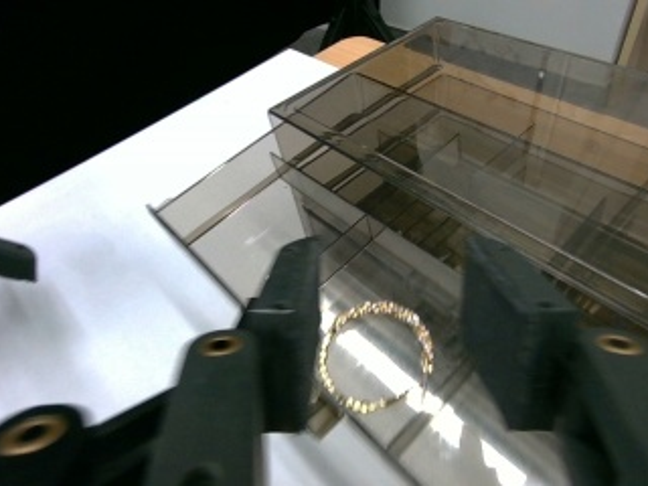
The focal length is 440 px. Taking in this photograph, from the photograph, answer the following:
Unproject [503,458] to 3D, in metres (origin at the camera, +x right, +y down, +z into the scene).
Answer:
(0.083, 0.100, 0.197)

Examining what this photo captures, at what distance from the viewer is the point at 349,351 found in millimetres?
248

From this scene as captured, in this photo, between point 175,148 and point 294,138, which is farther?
point 175,148

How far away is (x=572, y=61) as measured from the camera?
0.727ft

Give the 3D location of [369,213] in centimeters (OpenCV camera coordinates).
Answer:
(2.0, -1.3, 19.4)

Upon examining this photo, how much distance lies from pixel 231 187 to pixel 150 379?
124 millimetres

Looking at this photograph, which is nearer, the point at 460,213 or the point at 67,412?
the point at 67,412

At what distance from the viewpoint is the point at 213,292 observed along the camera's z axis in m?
0.296

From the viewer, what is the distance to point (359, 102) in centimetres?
24.9

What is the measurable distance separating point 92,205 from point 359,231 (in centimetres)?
27.2

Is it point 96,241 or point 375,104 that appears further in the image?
point 96,241

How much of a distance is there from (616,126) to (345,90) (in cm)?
14.3

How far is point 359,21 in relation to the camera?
4.639 ft

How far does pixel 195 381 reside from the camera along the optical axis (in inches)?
2.51

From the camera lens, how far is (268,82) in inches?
18.56

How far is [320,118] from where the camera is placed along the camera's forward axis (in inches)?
9.33

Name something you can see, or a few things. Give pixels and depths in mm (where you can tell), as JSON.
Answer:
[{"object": "smoked organiser box", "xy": [537, 171]}, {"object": "gold beaded bracelet", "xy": [373, 355]}, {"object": "pulled-out drawer", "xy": [233, 215], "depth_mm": 239}]

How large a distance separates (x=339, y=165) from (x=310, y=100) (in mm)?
48
